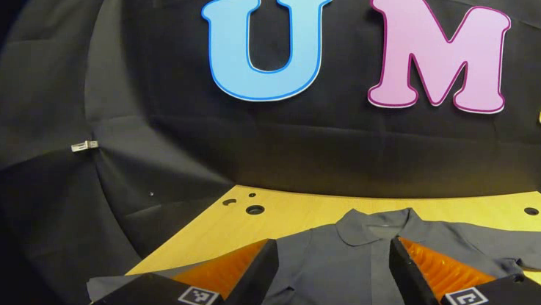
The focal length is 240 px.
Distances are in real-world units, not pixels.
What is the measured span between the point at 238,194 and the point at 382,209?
440mm

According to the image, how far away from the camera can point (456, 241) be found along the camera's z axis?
1.194 ft

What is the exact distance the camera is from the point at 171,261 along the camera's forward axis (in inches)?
17.67

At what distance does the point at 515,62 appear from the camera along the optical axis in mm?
299

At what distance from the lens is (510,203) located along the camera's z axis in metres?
0.405

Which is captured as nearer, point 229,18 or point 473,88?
point 473,88

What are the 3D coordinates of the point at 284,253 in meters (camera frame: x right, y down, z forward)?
(0.017, 0.235, 0.448)

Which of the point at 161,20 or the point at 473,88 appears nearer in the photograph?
the point at 473,88

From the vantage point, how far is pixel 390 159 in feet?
1.837

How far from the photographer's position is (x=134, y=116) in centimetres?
72.8

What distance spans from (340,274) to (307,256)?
8.2cm

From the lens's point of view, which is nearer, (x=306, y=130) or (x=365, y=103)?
(x=365, y=103)

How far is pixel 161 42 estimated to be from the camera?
60.1 centimetres

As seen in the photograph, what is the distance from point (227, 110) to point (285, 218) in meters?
0.360

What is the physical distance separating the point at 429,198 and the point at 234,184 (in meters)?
0.632

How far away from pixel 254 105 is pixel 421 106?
1.387ft

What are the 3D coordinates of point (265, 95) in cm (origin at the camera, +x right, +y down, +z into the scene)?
(-1.7, -15.7, 57.0)

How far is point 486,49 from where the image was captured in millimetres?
326

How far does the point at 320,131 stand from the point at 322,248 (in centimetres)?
32.1

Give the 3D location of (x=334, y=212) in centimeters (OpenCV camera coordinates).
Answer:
(16.3, 18.3, 59.5)

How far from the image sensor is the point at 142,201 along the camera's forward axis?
29.30 inches
